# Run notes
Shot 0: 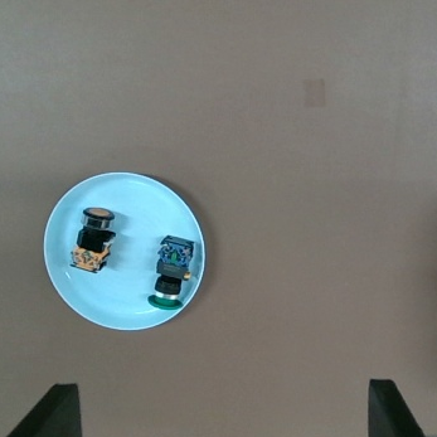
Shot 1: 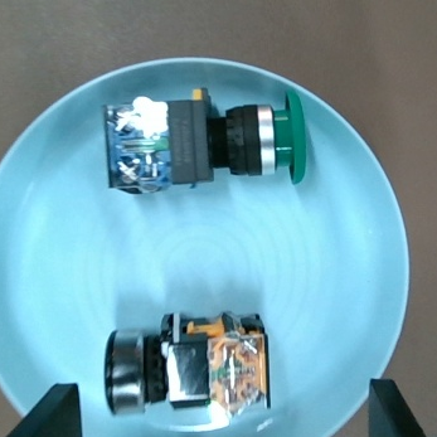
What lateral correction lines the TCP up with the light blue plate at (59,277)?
left: 78 mm

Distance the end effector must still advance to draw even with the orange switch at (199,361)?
32 mm

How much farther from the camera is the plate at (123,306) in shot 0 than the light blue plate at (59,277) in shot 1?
363 mm

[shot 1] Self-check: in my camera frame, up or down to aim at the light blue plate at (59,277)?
up

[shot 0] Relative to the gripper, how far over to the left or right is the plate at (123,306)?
left: 150 mm

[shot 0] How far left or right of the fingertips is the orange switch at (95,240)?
left: 172 mm

